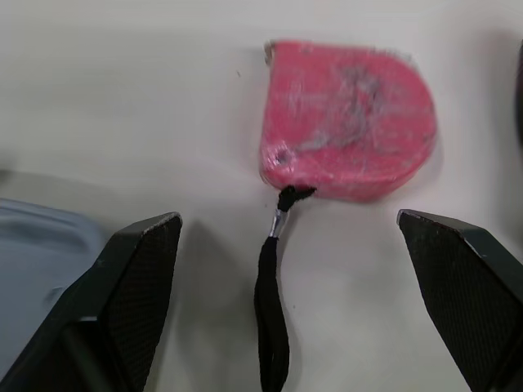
the pink tape measure located at (347, 122) real width: 0.06 meters
